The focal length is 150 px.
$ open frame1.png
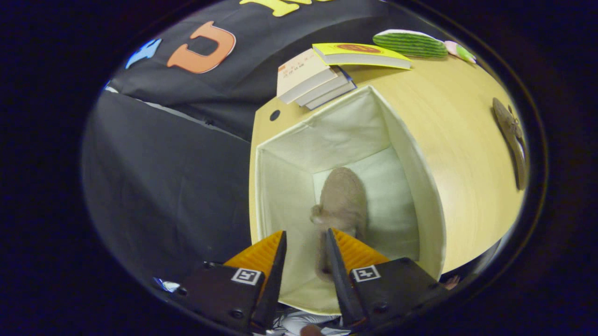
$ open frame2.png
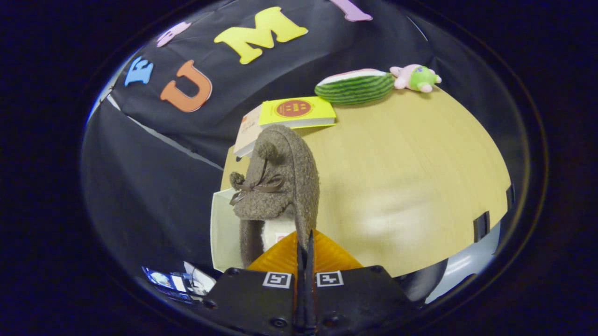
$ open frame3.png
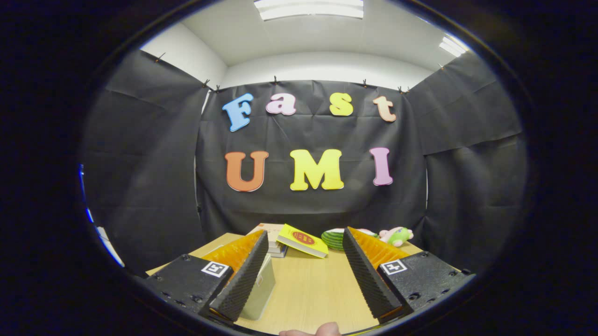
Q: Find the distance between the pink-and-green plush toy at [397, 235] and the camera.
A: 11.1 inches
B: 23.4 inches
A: B
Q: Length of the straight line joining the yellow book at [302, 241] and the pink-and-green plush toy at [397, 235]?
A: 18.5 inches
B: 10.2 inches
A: A
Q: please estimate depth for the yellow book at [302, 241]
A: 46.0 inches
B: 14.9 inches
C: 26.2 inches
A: C
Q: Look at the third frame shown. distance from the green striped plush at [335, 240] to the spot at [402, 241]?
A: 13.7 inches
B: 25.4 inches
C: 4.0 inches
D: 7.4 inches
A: A
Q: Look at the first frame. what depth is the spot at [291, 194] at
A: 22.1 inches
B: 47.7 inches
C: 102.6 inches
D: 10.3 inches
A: D
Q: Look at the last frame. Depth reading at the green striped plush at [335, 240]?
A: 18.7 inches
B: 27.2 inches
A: B
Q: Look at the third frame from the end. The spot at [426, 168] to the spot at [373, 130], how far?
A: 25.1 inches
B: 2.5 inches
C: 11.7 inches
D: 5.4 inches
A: D
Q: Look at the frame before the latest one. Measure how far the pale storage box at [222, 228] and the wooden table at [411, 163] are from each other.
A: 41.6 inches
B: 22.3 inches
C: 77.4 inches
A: B
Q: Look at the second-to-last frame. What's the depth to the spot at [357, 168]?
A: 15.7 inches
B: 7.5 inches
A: A
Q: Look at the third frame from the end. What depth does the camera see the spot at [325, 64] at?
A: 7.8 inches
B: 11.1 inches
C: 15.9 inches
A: B
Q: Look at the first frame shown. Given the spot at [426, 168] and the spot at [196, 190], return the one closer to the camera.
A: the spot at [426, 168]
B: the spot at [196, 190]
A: A
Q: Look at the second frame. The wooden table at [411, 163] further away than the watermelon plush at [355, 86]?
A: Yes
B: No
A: B
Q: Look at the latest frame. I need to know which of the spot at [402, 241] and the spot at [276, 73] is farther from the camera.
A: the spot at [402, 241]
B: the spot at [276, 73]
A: B
